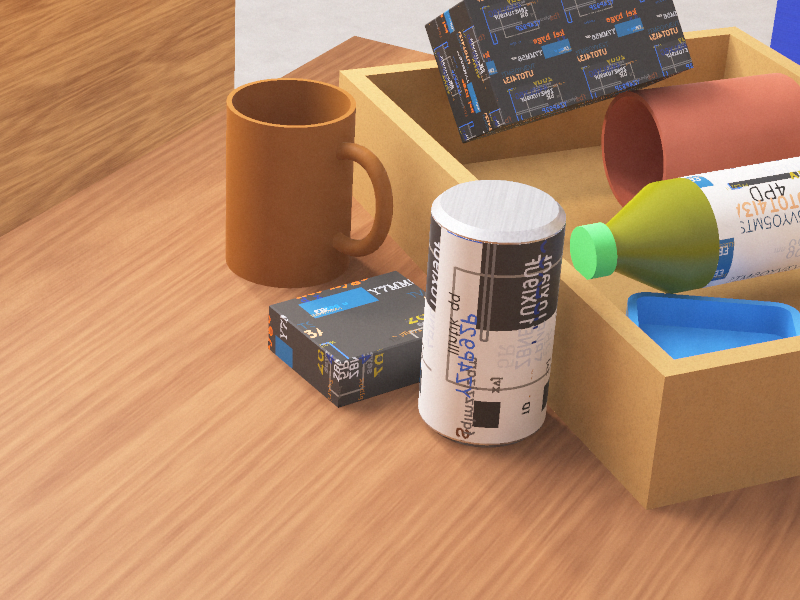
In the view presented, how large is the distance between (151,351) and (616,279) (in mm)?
284

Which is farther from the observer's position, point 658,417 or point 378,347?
point 378,347

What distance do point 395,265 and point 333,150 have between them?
9.6cm

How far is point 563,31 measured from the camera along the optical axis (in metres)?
1.071

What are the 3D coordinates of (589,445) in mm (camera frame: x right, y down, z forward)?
(96, 74, 912)

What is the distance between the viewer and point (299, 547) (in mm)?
828

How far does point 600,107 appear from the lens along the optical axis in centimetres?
123.2

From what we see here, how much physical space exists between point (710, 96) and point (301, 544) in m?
0.441

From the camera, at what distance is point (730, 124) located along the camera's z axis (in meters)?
1.107

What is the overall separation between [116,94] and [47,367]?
1.484 feet

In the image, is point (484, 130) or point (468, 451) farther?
point (484, 130)

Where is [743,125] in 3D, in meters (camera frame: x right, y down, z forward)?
(0.212, -0.108, 1.110)

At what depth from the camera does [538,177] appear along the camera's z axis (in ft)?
3.921

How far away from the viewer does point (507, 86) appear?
1057 millimetres

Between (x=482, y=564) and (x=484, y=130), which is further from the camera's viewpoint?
(x=484, y=130)

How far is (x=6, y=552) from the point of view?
81.3 cm

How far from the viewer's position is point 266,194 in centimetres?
102.1
